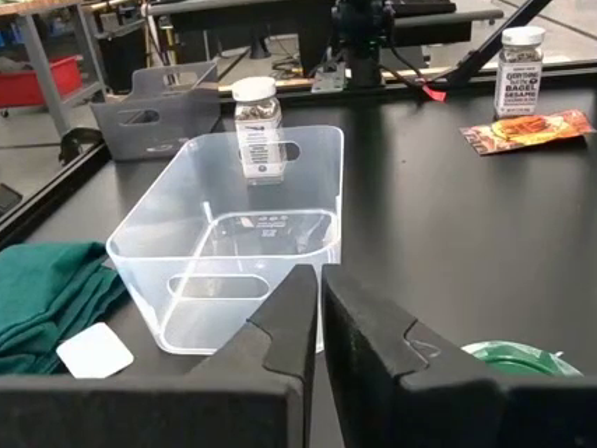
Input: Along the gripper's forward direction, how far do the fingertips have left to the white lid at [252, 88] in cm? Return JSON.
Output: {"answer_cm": 38}
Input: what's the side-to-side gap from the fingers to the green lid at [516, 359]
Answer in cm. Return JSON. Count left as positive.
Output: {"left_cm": -6}
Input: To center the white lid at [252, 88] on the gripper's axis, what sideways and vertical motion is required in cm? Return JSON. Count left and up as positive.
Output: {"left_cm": 4, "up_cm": 1}
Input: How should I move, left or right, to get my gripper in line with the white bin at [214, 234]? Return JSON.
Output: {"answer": "left"}
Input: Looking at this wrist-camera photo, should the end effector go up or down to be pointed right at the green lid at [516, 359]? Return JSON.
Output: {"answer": "down"}
